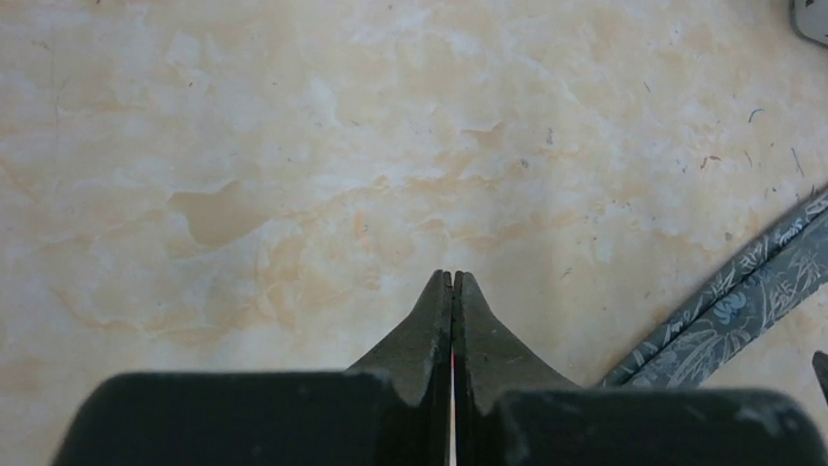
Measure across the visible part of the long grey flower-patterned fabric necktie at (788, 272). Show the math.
Physical size ≈ 5.6 cm
Endpoints: (762, 235), (806, 297)
Size in the image = sqrt((806 - 762)^2 + (297 - 235)^2) = 76 px
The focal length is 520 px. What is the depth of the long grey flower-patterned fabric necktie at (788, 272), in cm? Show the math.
Depth = focal length * physical size / size in the image = 520 * 5.6 / 76 = 38.3 cm
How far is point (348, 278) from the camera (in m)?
0.254
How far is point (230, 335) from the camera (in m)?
0.230
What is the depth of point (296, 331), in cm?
24.1
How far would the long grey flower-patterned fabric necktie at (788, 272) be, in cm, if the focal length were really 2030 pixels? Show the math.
Depth = focal length * physical size / size in the image = 2030 * 5.6 / 76 = 149.6 cm
